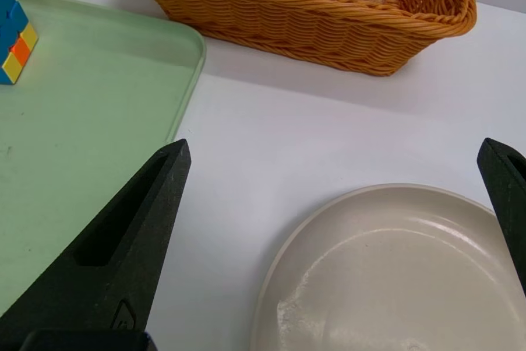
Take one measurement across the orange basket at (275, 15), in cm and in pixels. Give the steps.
Physical span ≈ 26.5 cm
Edge pixels: (167, 15), (475, 15)
Apparent span = 475 − 167 = 308 px
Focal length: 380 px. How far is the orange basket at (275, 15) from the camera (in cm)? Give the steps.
Depth = focal length × physical span / apparent span = 380 × 26.5 / 308 = 32.7 cm
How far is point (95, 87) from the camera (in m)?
0.31
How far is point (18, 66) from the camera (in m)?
0.30
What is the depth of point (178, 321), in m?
0.23
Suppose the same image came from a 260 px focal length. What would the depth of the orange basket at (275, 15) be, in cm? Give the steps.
Depth = focal length × physical span / apparent span = 260 × 26.5 / 308 = 22.4 cm
